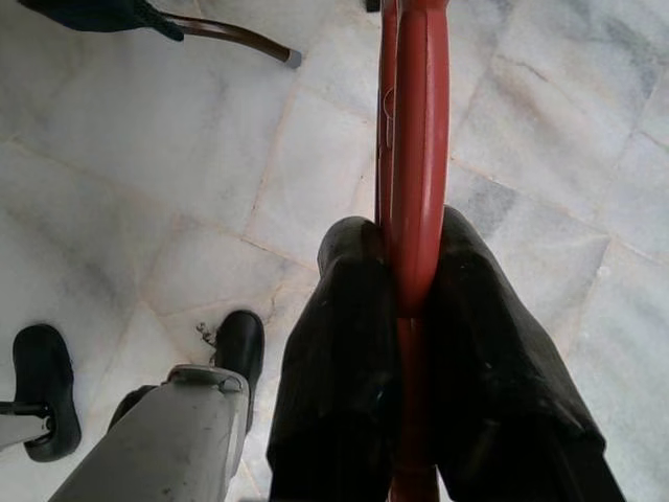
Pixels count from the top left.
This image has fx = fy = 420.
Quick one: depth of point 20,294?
About 61.5 cm.
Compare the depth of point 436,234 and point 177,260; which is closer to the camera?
Point 436,234.
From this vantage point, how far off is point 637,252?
About 72.7 cm.
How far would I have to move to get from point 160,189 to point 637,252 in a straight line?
About 79.6 cm.
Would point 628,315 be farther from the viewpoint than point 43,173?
Yes.
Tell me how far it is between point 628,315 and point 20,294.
About 96.9 cm.
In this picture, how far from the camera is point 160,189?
About 64.2 cm.
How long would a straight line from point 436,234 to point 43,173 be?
About 73.0 cm.
